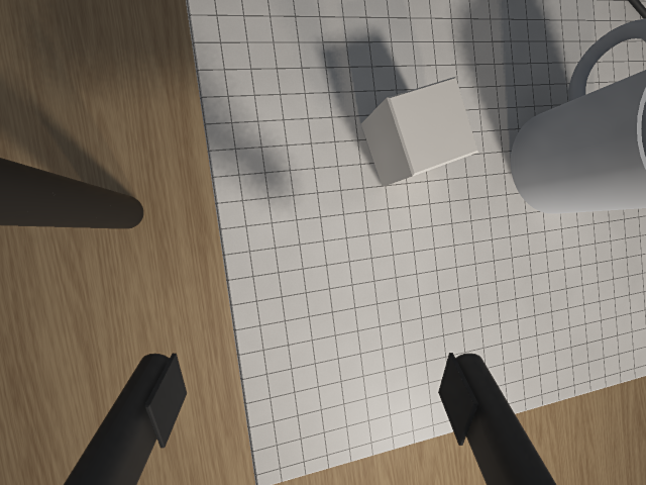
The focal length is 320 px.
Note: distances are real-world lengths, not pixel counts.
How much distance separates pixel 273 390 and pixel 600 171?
0.243m

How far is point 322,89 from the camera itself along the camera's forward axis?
0.696 ft

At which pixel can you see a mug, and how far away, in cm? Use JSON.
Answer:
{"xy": [587, 141], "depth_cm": 18.8}

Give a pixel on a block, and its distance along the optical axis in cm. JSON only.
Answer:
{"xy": [419, 131], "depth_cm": 17.8}

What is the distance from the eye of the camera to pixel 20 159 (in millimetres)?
786

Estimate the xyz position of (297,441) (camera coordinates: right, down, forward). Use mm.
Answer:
(-18, 136, 216)

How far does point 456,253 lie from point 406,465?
1093 mm

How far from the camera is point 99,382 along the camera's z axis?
83.9cm

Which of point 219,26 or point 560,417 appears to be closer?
point 219,26

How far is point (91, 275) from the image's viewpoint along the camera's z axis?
2.713 feet

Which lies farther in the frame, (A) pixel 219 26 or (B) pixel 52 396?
(B) pixel 52 396

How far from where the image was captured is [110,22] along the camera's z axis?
2.686 ft

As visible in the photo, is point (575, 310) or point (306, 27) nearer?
point (306, 27)

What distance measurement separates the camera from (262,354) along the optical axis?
20.9cm

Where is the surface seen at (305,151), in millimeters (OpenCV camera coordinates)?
(-12, -61, 211)

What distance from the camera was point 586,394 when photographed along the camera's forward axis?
1.189 meters

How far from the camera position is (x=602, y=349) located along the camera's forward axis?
27.0 centimetres

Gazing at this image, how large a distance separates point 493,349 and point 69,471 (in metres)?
1.117

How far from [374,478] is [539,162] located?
3.735 ft
